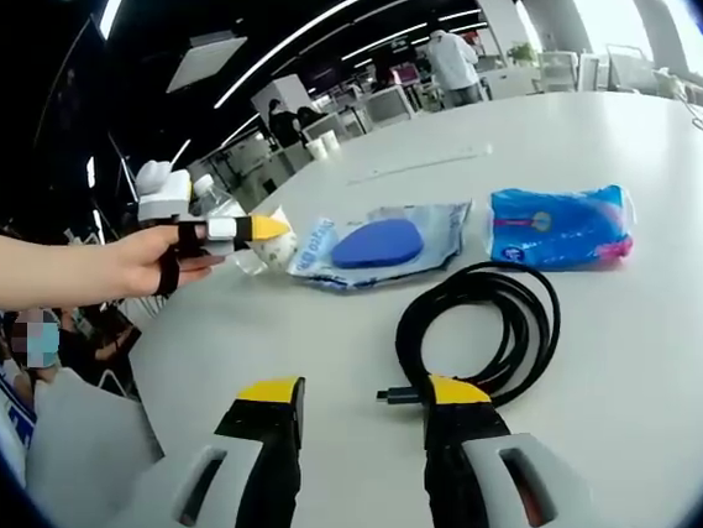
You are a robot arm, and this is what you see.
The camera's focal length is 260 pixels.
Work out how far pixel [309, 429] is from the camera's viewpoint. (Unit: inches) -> 6.2 inches
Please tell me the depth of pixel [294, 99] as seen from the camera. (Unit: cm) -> 488.8 centimetres
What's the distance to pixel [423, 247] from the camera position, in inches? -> 9.8 inches
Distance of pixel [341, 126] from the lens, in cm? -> 261.5 centimetres
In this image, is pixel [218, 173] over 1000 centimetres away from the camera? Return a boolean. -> false
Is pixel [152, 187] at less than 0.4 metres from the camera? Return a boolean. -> true
